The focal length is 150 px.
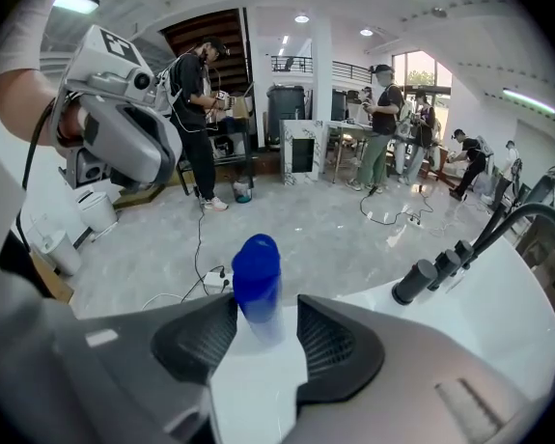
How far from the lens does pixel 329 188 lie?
6.051 ft

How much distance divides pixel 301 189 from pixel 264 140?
114.0 centimetres

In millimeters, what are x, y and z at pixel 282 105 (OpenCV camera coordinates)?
(93, -1823, 1941)

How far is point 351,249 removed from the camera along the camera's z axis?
42.06 inches

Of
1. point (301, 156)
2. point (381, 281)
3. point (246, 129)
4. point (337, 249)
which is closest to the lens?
point (381, 281)

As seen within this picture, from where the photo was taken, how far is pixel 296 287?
0.854 meters

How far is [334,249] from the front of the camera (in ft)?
3.525

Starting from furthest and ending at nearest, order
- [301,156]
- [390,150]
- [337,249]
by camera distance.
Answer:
[390,150] → [301,156] → [337,249]

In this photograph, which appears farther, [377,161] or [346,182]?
[346,182]

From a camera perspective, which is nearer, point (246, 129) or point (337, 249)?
point (337, 249)

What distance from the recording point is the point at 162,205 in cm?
169.4

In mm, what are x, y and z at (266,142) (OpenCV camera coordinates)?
(-169, -1341, 2272)

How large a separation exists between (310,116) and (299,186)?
1.442 meters

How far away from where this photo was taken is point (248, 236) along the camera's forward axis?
1.197 metres

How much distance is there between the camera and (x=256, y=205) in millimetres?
1576

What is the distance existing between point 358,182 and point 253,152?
5.353ft

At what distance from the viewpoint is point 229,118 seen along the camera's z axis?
4.563 feet

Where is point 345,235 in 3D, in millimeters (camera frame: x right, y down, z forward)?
(580, 110, 1192)

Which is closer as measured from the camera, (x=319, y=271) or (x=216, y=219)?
(x=319, y=271)

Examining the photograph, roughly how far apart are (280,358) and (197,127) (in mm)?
1486

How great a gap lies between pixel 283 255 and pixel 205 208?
110.0cm

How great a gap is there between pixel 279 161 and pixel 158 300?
225.5cm

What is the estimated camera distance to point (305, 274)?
92.0 centimetres
